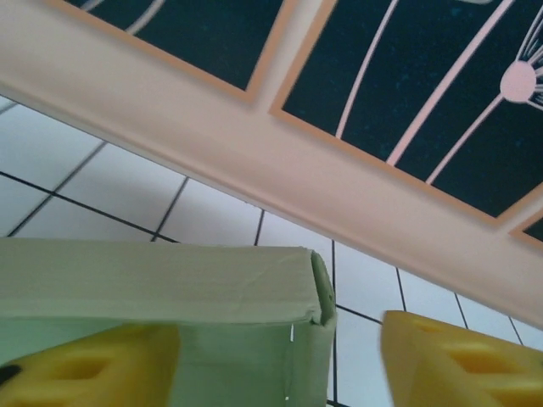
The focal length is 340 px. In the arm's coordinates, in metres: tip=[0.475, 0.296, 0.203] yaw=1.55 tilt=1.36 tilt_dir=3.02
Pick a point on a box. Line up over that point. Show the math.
Box: at (253, 309)
Spot straight below the gripper: (278, 330)
Error right in the image ~ -0.013 m
Error up in the image ~ -0.005 m, after correcting for the viewing angle (in raw pixels, the point is above the landing spot)
Image right, in the arm's axes = (cos(yaw), sin(yaw)) = (cos(1.55), sin(1.55)) = (0.021, 1.000)
Image up, in the arm's axes = (-sin(yaw), cos(yaw)) = (-1.000, 0.021)
Move = error right * image right + error up * image up = -0.013 * (0.021, 1.000) + (-0.005) * (-1.000, 0.021) = (0.005, -0.013) m
Goal = tip + move = (0.475, 0.296) + (0.005, -0.013) = (0.480, 0.283) m
Length of the move = sqrt(0.005**2 + (-0.013)**2) = 0.014 m
Lined up to begin with (within 0.02 m)? 0.014 < 0.02, so yes
